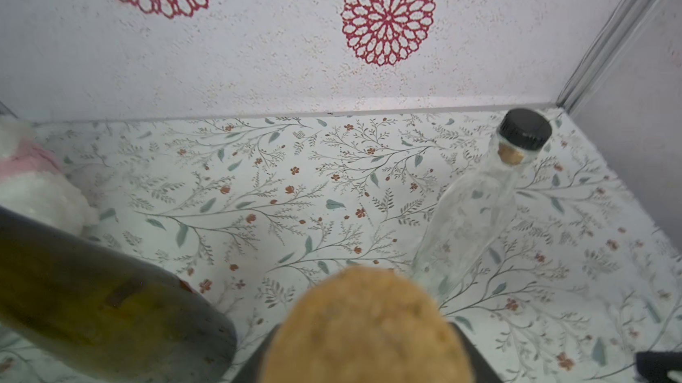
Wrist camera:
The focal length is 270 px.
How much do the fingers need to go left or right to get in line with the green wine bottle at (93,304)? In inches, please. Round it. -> left: 6in
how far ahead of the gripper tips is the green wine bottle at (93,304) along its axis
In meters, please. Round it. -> around 0.05m
